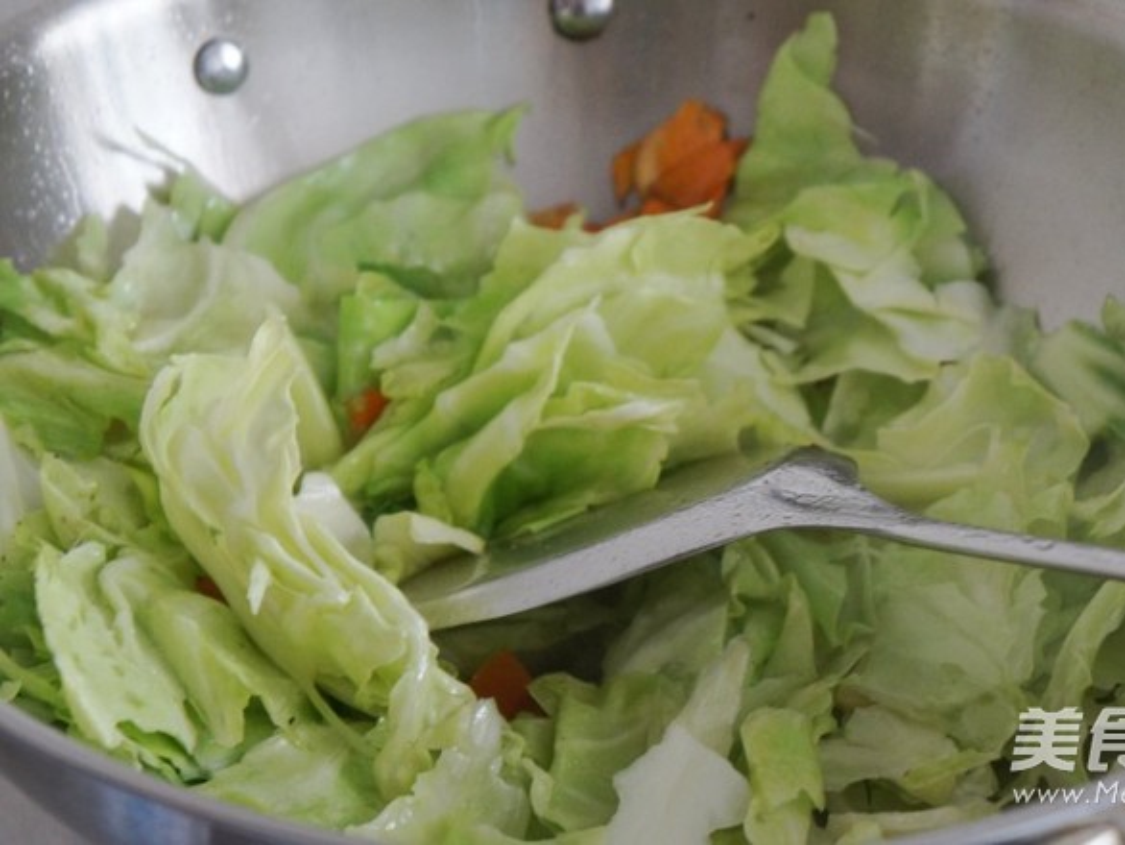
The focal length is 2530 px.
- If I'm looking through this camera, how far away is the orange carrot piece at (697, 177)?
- about 801 mm
